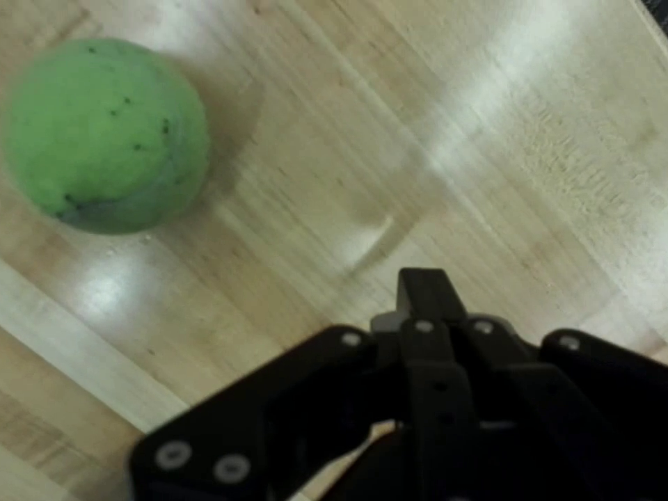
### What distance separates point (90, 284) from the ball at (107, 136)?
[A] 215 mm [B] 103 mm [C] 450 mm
B

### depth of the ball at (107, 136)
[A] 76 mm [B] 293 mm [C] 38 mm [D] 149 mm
D

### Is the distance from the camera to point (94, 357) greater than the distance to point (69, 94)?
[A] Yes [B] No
A

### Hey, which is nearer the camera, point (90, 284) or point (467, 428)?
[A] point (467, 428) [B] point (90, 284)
A

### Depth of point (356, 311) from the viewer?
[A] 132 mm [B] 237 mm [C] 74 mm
B

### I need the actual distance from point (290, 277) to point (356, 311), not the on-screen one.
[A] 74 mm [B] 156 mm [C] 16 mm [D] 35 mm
D

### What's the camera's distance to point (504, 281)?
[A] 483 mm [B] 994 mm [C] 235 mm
C

